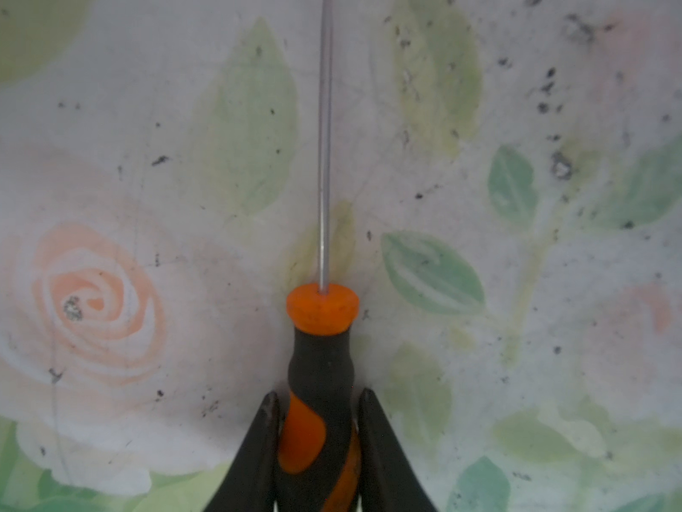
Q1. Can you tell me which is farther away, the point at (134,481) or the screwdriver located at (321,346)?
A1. The point at (134,481) lies farther out.

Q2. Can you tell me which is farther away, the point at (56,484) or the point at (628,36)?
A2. The point at (56,484) lies farther out.

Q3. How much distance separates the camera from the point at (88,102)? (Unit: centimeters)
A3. Somewhere near 7.1 cm.

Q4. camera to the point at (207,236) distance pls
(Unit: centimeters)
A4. Approximately 8.1 cm.

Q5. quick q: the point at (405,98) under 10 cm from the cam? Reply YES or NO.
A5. YES

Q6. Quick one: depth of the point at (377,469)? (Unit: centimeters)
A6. 6.5 cm or so.

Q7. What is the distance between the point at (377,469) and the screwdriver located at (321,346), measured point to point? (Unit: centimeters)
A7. I'd say 2.8 cm.

